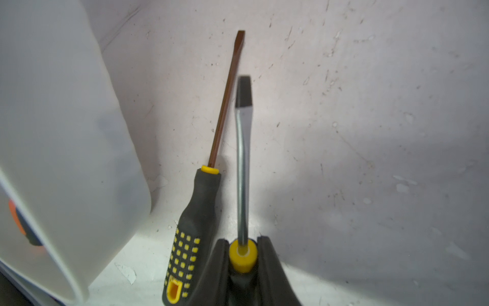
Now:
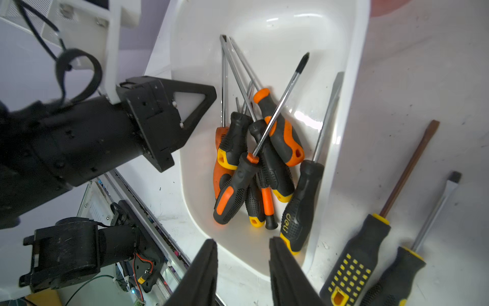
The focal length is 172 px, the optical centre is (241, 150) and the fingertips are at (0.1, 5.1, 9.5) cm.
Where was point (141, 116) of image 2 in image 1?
out of view
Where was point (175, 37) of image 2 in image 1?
out of view
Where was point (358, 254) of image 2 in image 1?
[184, 224]
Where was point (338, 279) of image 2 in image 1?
[171, 265]
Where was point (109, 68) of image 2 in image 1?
out of view
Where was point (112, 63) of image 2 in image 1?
out of view
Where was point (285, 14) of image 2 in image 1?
out of view
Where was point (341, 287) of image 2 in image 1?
[173, 274]
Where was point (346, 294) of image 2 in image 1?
[180, 281]
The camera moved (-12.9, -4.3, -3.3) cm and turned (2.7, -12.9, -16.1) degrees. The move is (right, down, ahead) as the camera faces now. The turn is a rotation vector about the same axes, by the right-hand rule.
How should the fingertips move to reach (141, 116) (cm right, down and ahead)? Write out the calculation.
Same point in image 1: out of view, so can't triangulate
Depth ≈ 13.7 cm
Right of the camera ≈ -8.0 cm
Down from the camera ≈ -2.5 cm
Offset = (right, down, depth) − fingertips = (-8.0, -2.5, 13.7) − (0.1, 5.1, 9.5) = (-8.1, -7.6, 4.2) cm
Between the fingers? no
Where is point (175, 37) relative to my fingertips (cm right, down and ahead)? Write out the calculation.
Same point in image 1: out of view, so can't triangulate
Depth ≈ 17.3 cm
Right of the camera ≈ -6.6 cm
Down from the camera ≈ -10.6 cm
Offset = (right, down, depth) − fingertips = (-6.6, -10.6, 17.3) − (0.1, 5.1, 9.5) = (-6.7, -15.7, 7.8) cm
Between the fingers? no
